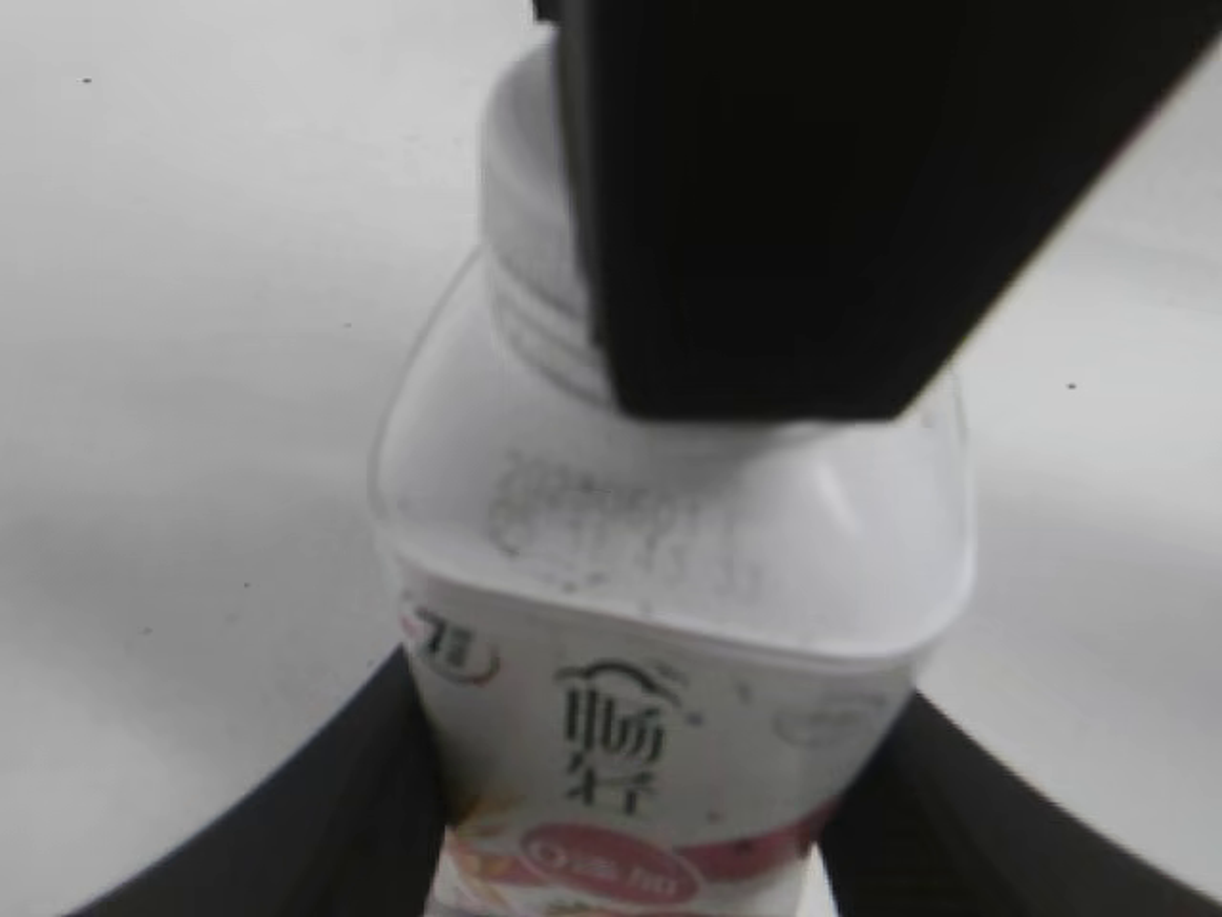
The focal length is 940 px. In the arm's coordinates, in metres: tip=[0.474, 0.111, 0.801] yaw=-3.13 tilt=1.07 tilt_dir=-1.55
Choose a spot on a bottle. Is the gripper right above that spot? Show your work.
Bottle: pixel (671, 633)
Spot straight below the gripper: (628, 794)
Error right in the picture ≈ 0.003 m
Error up in the picture ≈ -0.020 m, after correcting for the viewing angle (in raw pixels, the point is above the landing spot)
Picture right, in the arm's axes = (cos(yaw), sin(yaw)) = (cos(-3.13), sin(-3.13)) = (-1.000, -0.012)
Picture up, in the arm's axes = (-sin(yaw), cos(yaw)) = (0.012, -1.000)
Move = error right · picture right + error up · picture up = 0.003 · (-1.000, -0.012) + (-0.020) · (0.012, -1.000) = (-0.003, 0.020) m
Target = tip + move = (0.474, 0.111) + (-0.003, 0.020) = (0.471, 0.131) m
Length of the move = √((-0.003)² + 0.020²) = 0.02022 m
Lined up (within 0.02 m)? 0.02022 ≥ 0.02, so no
